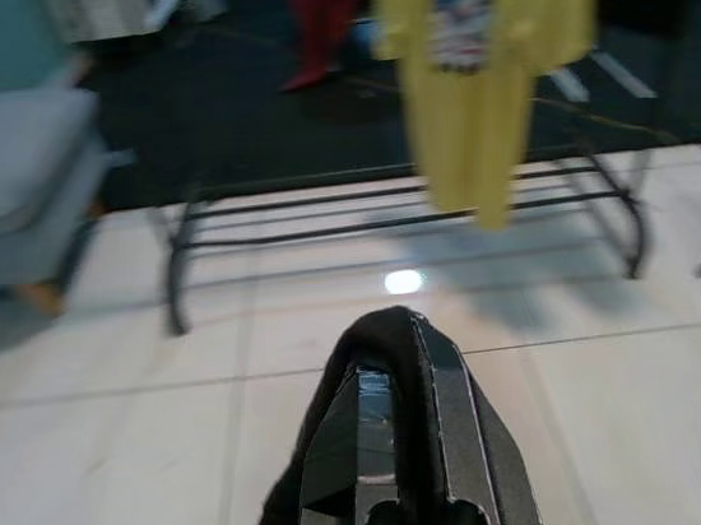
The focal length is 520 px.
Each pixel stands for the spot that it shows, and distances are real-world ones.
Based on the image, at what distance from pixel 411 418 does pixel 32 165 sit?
114.2 centimetres

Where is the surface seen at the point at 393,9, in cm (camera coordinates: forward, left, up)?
(89.0, -7.3, 43.5)

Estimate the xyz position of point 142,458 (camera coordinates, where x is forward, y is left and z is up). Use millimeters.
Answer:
(880, 352, -331)

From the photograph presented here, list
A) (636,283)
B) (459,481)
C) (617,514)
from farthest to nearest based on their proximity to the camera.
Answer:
(636,283), (617,514), (459,481)

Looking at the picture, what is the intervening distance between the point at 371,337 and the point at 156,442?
91.6 centimetres

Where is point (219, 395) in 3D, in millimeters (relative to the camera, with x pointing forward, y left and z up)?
(963, 242, -246)

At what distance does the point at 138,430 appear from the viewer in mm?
919

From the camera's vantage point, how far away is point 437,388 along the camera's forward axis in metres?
0.078

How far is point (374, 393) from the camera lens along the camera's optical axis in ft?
0.267

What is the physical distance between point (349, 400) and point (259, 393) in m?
0.927

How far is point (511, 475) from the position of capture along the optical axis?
6.9 centimetres

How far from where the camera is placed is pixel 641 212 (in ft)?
3.377

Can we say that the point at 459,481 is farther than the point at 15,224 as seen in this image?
No

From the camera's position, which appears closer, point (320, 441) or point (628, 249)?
point (320, 441)

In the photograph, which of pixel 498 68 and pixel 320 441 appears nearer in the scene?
pixel 320 441

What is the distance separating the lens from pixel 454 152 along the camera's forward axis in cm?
97.5

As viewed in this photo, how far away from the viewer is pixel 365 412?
7.7 centimetres

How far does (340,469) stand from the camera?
7.1cm

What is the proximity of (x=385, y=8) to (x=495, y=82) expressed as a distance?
23.4 cm

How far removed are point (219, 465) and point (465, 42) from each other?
81.0cm

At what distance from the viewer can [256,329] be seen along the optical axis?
108.5 centimetres

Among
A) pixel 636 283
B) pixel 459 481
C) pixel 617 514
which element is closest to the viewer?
pixel 459 481

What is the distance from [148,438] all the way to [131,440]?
0.029m
